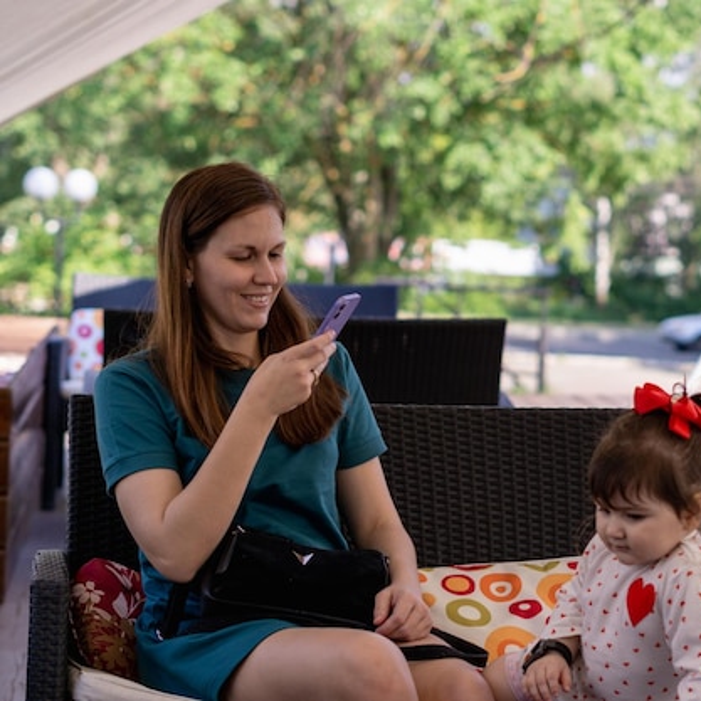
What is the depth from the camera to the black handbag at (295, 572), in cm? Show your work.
Opposite edges: (201, 575), (375, 605)
Actual size across the line of sight ≈ 21.8 cm
Size in the image = √((375 − 201)² + (605 − 575)²) = 177 px
Focal length ≈ 1560 px
Depth = focal length × actual size / size in the image = 1560 × 21.8 / 177 = 192.1 cm
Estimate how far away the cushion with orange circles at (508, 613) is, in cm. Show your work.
Opposite edges: (420, 579), (577, 567)
Actual size across the line of sight ≈ 23.1 cm
Size in the image = √((577 − 420)² + (579 − 567)²) = 157 px
Depth = focal length × actual size / size in the image = 1560 × 23.1 / 157 = 229.5 cm
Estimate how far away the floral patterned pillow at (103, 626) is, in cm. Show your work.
Opposite edges: (110, 560), (99, 670)
Actual size across the line of sight ≈ 14.2 cm
Size in the image = √((110 − 99)² + (670 − 560)²) = 111 px
Depth = focal length × actual size / size in the image = 1560 × 14.2 / 111 = 199.6 cm
